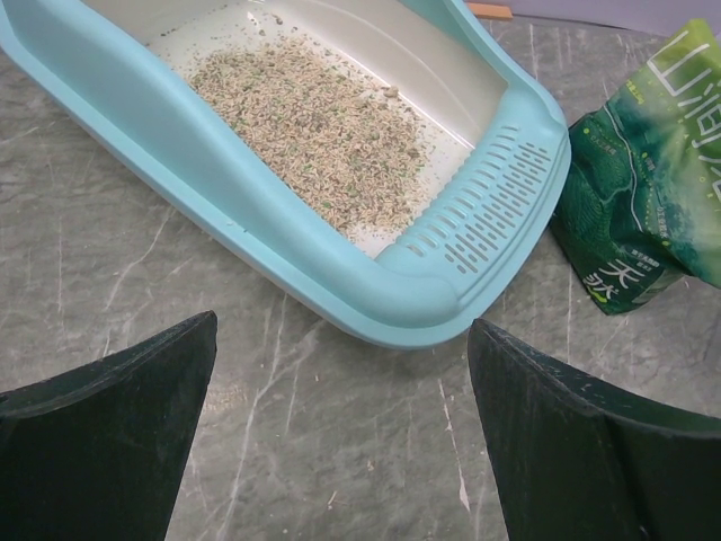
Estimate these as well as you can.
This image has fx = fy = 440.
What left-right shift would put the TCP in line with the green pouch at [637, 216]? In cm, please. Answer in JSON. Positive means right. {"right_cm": 24.9}
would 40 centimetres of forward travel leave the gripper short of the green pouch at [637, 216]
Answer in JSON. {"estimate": false}
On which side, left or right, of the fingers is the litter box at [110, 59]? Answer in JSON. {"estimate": "left"}
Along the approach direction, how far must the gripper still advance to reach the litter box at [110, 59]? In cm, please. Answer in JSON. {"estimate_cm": 19.9}
